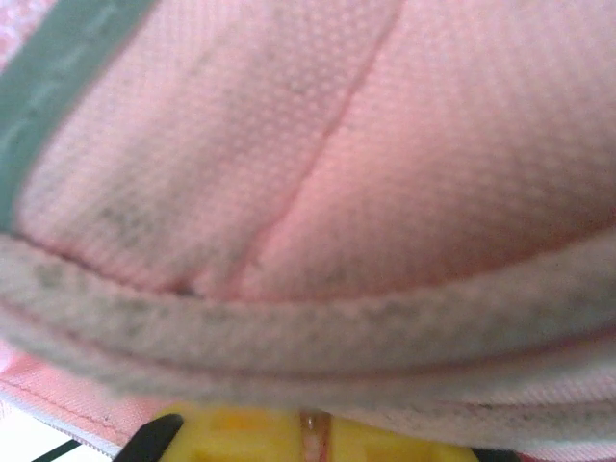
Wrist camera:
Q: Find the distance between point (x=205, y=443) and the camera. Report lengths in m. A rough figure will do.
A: 0.06 m.
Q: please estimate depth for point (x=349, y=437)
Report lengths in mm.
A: 57 mm.
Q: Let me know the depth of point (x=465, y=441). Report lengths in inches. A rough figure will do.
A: 2 in.
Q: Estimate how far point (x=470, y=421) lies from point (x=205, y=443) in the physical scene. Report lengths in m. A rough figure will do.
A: 0.04 m.
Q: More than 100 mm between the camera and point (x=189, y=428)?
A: No.
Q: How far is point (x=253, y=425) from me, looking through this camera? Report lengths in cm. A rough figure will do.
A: 6 cm.
